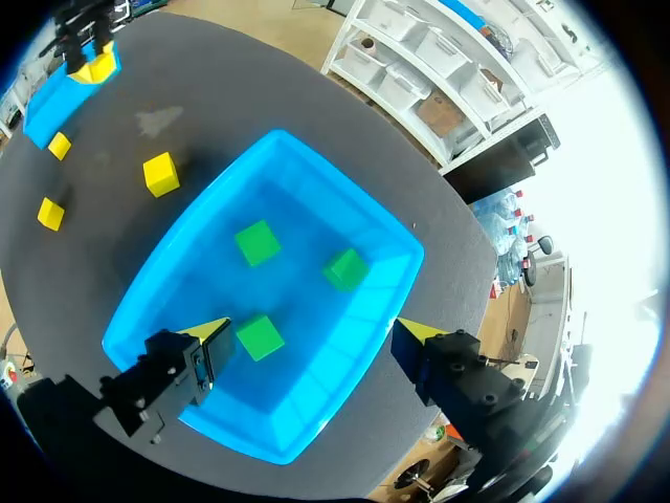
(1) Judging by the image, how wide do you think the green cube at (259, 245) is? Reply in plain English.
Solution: About 0.029 m.
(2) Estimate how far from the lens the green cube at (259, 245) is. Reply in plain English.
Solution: 0.173 m from the camera.
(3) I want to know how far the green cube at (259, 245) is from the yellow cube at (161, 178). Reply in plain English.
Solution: The distance is about 0.119 m.
